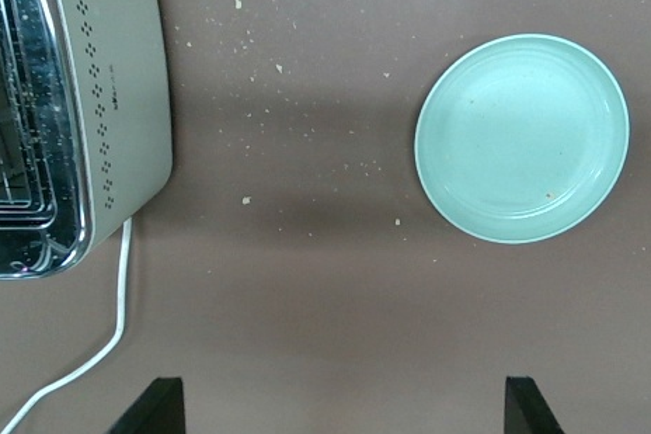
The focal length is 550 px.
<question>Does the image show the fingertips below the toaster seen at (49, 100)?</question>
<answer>Yes</answer>
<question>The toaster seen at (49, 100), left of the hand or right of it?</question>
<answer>Left</answer>
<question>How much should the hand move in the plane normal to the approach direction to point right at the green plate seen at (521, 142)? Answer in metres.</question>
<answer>Right by 0.144 metres, up by 0.069 metres</answer>
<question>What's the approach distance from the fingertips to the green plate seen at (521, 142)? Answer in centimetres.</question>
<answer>~36.5 centimetres</answer>
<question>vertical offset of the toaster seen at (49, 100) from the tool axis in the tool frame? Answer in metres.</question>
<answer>Up by 0.097 metres</answer>
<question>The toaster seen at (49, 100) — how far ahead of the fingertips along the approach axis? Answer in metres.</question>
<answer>~0.167 metres</answer>
